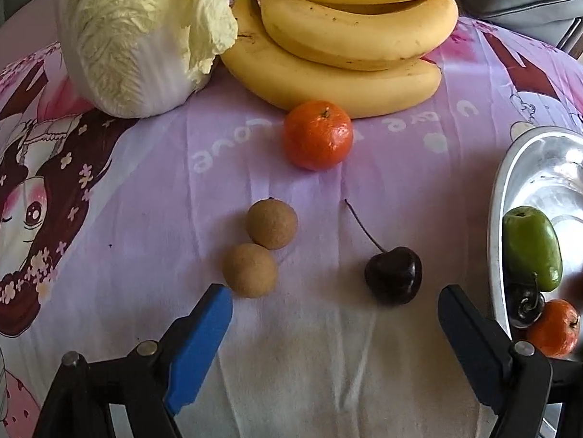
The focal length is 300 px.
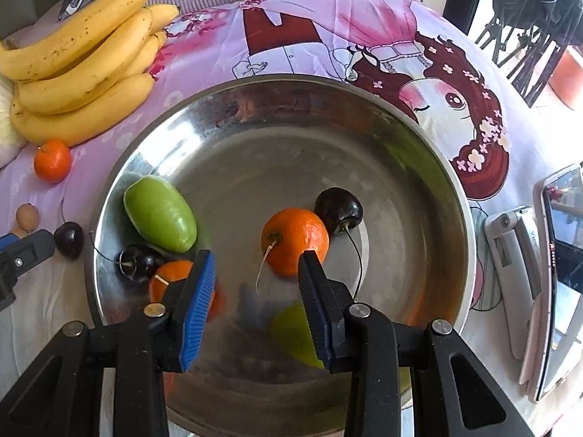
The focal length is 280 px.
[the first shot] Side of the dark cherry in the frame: right.
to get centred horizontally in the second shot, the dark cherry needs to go right.
